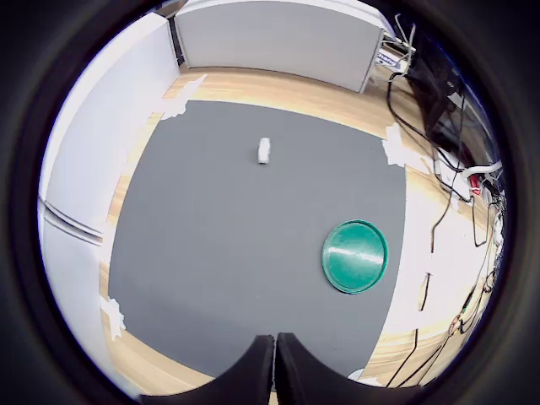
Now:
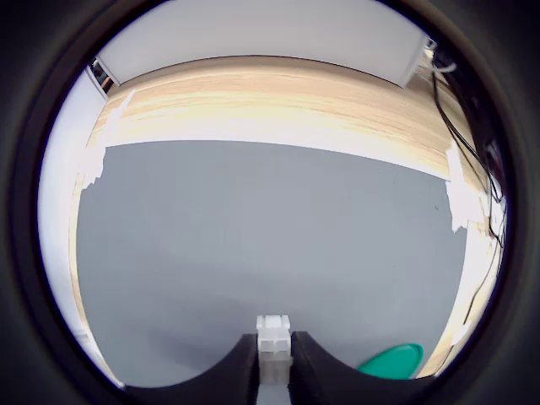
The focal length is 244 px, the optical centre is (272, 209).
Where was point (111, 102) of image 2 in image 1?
[184, 77]
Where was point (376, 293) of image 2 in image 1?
[334, 177]
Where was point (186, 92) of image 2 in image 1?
[244, 83]
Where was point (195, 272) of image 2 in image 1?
[243, 156]
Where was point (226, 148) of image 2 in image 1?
[266, 110]
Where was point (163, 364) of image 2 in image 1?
[196, 223]
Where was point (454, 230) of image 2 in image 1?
[389, 164]
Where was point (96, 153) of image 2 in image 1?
[176, 102]
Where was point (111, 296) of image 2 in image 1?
[172, 177]
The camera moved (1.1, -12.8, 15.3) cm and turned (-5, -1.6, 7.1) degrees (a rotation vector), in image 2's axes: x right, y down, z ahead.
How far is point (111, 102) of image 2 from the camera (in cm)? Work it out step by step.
Match in image 1: (184, 77)
Lens distortion: too large to triangulate
Depth by eye ≈ 18.3 cm
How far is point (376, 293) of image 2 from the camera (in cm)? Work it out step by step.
Match in image 1: (334, 177)
Lens distortion: too large to triangulate
Depth by eye ≈ 13.0 cm
